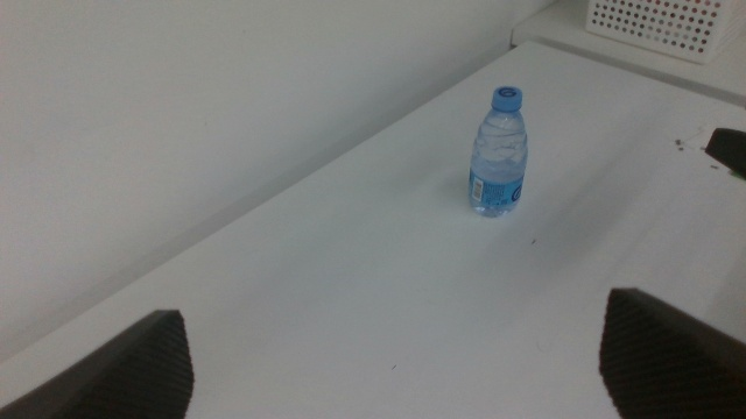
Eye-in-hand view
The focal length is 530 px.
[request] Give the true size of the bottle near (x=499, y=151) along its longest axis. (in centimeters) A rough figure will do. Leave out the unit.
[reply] 16
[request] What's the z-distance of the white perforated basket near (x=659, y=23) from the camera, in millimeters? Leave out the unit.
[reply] 863
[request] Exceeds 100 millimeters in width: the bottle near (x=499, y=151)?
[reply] nope
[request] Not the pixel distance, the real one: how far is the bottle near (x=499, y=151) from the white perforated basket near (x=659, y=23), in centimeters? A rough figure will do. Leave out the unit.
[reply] 48
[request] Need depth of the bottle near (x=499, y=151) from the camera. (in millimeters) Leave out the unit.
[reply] 599
